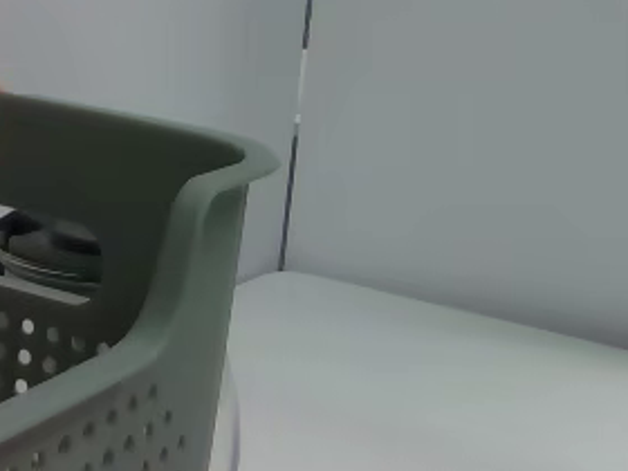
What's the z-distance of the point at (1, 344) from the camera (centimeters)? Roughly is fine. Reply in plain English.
The point at (1, 344) lies at roughly 46 cm from the camera.

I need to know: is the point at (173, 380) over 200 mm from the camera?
Yes.

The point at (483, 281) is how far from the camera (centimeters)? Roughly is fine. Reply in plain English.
Along the camera's viewing axis, the point at (483, 281) is 95 cm out.

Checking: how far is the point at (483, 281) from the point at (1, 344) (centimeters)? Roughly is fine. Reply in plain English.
From the point at (483, 281) to the point at (1, 344) it is 54 cm.

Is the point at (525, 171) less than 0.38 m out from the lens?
No.

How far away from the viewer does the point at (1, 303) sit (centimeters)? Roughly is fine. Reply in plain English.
From where the picture was taken, the point at (1, 303) is about 45 cm away.

